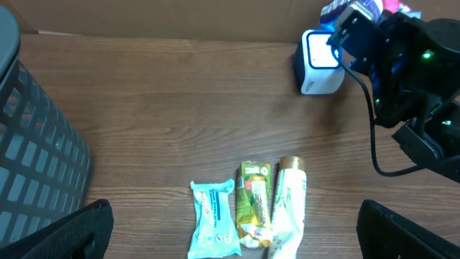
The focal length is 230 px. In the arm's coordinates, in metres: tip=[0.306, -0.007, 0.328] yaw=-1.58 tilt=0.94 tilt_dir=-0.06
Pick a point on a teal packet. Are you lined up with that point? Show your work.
Teal packet: pixel (214, 244)
Going straight down, the gripper lands at: (214, 241)
Error right in the picture ≈ 0.000 m
Error up in the picture ≈ -0.004 m
Picture right, in the arm's axes = (cos(yaw), sin(yaw)) = (cos(-1.58), sin(-1.58)) = (-0.009, -1.000)
Picture up, in the arm's axes = (-sin(yaw), cos(yaw)) = (1.000, -0.009)
Move = error right * picture right + error up * picture up = 0.000 * (-0.009, -1.000) + (-0.004) * (1.000, -0.009) = (-0.004, 0.000) m
New position = tip + move = (0.306, -0.007) + (-0.004, 0.000) = (0.302, -0.007) m
Length of the move = sqrt((-0.004)^2 + 0.000^2) = 0.004 m
Lined up (within 0.02 m)? 0.004 < 0.02, so yes
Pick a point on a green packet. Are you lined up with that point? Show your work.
Green packet: pixel (254, 173)
Going straight down, the gripper lands at: (214, 241)
Error right in the picture ≈ 0.063 m
Error up in the picture ≈ 0.105 m
Picture right, in the arm's axes = (cos(yaw), sin(yaw)) = (cos(-1.58), sin(-1.58)) = (-0.009, -1.000)
Picture up, in the arm's axes = (-sin(yaw), cos(yaw)) = (1.000, -0.009)
Move = error right * picture right + error up * picture up = 0.063 * (-0.009, -1.000) + 0.105 * (1.000, -0.009) = (0.104, -0.064) m
New position = tip + move = (0.306, -0.007) + (0.104, -0.064) = (0.410, -0.071) m
Length of the move = sqrt(0.104^2 + (-0.064)^2) = 0.122 m
Lined up (within 0.02 m)? 0.122 >= 0.02, so no
